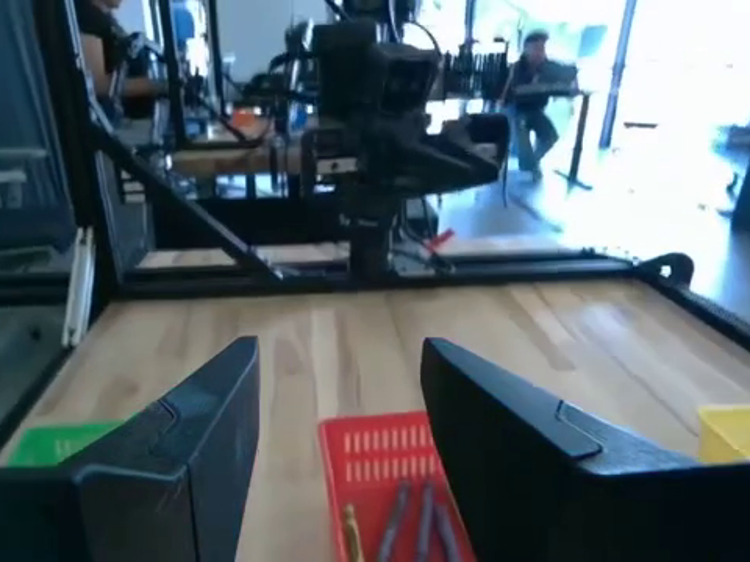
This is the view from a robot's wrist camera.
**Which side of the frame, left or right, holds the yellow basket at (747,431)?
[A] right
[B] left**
A

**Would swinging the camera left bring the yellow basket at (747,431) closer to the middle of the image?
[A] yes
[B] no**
B

